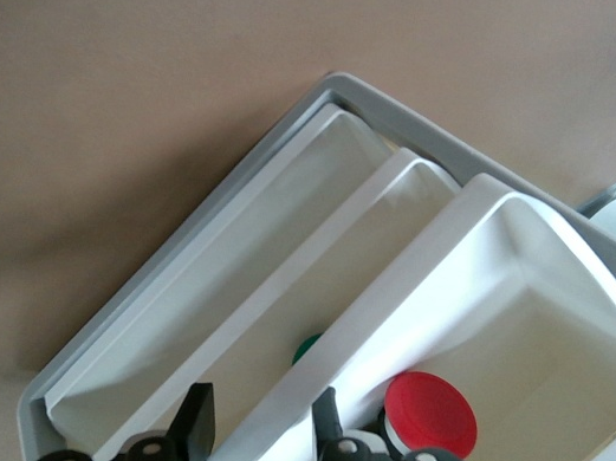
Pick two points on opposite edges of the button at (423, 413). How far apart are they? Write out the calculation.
Real span ≈ 3.8 cm
Endpoints: (382, 409), (476, 419)
Apparent span = √((476 − 382)² + (419 − 409)²) = 95 px
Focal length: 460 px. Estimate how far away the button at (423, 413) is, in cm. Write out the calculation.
Distance from the camera = focal length × real span ÷ apparent span = 460 × 3.8 ÷ 95 = 18.4 cm
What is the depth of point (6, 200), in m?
0.21
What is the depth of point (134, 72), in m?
0.21
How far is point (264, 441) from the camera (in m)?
0.15
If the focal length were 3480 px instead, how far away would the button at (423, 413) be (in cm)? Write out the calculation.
Distance from the camera = focal length × real span ÷ apparent span = 3480 × 3.8 ÷ 95 = 139.2 cm
